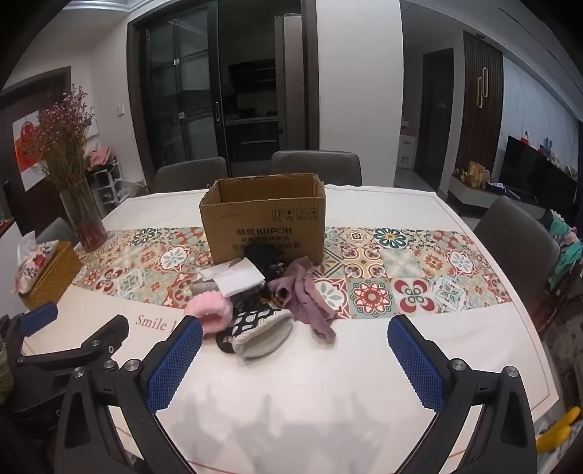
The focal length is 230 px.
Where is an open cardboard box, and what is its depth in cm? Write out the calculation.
Pixel: (262, 222)
Edges: (201, 218), (325, 219)
Size in pixels = √((325 − 201)² + (219 − 218)²) = 124 px
True size ≈ 23.2 cm
Distance from the camera = focal length × true size ÷ size in pixels = 230 × 23.2 ÷ 124 = 43.0 cm
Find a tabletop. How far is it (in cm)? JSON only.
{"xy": [292, 383], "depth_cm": 28.4}
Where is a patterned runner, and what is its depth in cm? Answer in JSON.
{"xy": [383, 288], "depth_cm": 41.7}
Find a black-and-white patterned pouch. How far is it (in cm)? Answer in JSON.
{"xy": [259, 323], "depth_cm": 31.3}
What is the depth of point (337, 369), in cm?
29.8
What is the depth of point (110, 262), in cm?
50.6
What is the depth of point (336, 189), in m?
0.801
